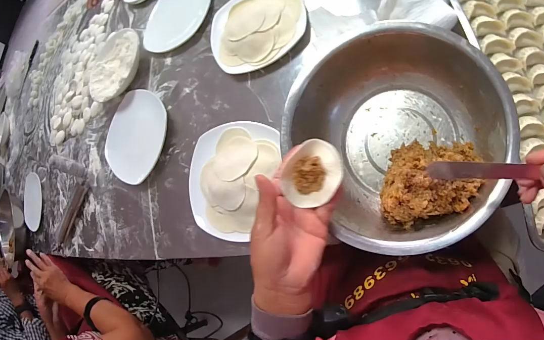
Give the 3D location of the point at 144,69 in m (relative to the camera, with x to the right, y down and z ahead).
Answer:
(-0.288, -0.204, 0.609)

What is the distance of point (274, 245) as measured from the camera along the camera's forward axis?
278 millimetres

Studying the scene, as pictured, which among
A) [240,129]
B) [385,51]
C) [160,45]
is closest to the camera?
[385,51]

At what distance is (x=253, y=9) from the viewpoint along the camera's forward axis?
1.596 feet

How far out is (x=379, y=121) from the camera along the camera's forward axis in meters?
0.413

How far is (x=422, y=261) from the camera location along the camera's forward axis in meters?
0.358

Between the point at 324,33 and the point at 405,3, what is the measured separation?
0.137m

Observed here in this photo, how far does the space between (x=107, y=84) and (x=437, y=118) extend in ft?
2.163

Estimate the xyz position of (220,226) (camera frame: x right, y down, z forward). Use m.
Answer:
(-0.082, 0.087, 0.469)

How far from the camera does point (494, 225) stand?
0.424m

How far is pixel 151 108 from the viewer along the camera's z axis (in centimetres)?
55.4

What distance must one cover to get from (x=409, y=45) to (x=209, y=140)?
33.8cm

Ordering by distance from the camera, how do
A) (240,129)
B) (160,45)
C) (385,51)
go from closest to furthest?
(385,51)
(240,129)
(160,45)

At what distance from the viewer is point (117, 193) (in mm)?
595

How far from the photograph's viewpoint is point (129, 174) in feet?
1.865

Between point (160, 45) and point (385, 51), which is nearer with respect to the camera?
point (385, 51)

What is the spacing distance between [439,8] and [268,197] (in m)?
0.361

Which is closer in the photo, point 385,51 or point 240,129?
point 385,51

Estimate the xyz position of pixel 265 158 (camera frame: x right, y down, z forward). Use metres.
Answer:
(-0.009, -0.016, 0.451)

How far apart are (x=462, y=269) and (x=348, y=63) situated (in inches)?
12.58

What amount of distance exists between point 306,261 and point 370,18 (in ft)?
1.214

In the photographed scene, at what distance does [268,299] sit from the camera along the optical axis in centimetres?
28.5
